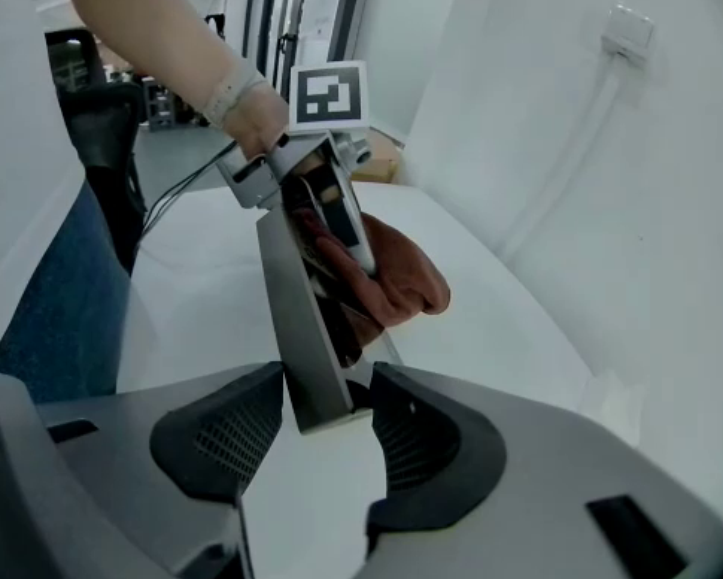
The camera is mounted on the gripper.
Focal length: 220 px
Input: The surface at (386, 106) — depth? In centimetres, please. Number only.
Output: 85
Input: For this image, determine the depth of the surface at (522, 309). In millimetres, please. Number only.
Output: 362
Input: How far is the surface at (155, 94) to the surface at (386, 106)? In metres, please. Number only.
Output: 2.77
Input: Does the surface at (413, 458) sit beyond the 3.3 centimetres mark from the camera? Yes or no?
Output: yes
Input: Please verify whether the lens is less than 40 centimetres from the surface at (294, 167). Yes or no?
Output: yes
